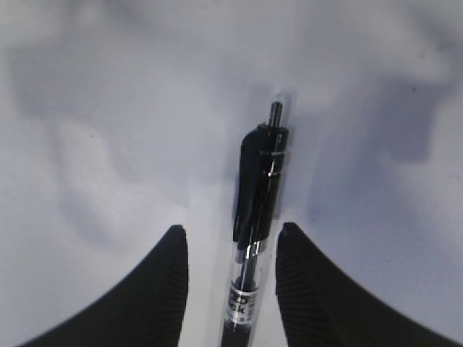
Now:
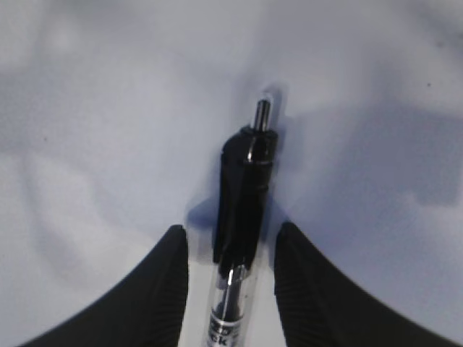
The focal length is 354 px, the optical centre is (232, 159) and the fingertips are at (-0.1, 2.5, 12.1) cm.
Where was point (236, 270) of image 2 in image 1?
[252, 245]
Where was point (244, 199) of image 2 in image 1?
[260, 183]
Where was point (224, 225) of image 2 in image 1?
[242, 208]
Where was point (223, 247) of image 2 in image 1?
[241, 226]
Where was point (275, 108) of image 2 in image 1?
[287, 109]
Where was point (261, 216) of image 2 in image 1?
[275, 198]
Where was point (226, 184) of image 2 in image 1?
[245, 172]
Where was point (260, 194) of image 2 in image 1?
[274, 180]
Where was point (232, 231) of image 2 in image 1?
[249, 211]
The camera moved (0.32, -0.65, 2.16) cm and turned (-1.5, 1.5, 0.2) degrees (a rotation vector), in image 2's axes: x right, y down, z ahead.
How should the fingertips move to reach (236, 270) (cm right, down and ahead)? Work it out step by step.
Match in image 1: (252, 245)
Lens distortion: small
Corrected for the turn = (252, 245) rotated by (1.5, -1.5, -0.2) degrees = (243, 235)
Shift in y = 235 - 270 = -35 px
Pixels from centre = 235 - 159 = 76 px
Depth = (focal length * move down - pixels from centre * move ahead) / shift = (354 * (-0.65) - 76 * 2.16) / (-35) = (-230.1 - 164.16) / (-35) = -394.26 / (-35) = 11.3 cm
Right of the camera = (x - centre x) * depth / focal length = (236 - 232) * 11.3 / 354 = 0.1 cm
Down from the camera = (y - centre y) * depth / focal length = (270 - 159) * 11.3 / 354 = 3.5 cm
From the fingertips = (right, down, depth) - fingertips = (0.1, 3.5, 11.3) - (-0.1, 2.5, 12.1) = (0.2, 1.0, -0.8) cm
Between the fingers? yes
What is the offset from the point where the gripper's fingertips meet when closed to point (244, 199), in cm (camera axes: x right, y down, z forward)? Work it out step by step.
Match in image 1: (260, 183)
Lens distortion: small
Corrected for the turn = (260, 183) rotated by (1.5, -1.5, -0.2) degrees = (251, 174)
Shift in y = 174 - 199 = -25 px
Pixels from centre = 174 - 159 = 15 px
Depth = (focal length * move down - pixels from centre * move ahead) / shift = (354 * (-0.65) - 15 * 2.16) / (-25) = (-230.1 - 32.4) / (-25) = -262.5 / (-25) = 10.5 cm
Right of the camera = (x - centre x) * depth / focal length = (244 - 232) * 10.5 / 354 = 0.4 cm
Down from the camera = (y - centre y) * depth / focal length = (199 - 159) * 10.5 / 354 = 1.2 cm
From the fingertips = (right, down, depth) - fingertips = (0.4, 1.2, 10.5) - (-0.1, 2.5, 12.1) = (0.5, -1.3, -1.6) cm
Between the fingers? no
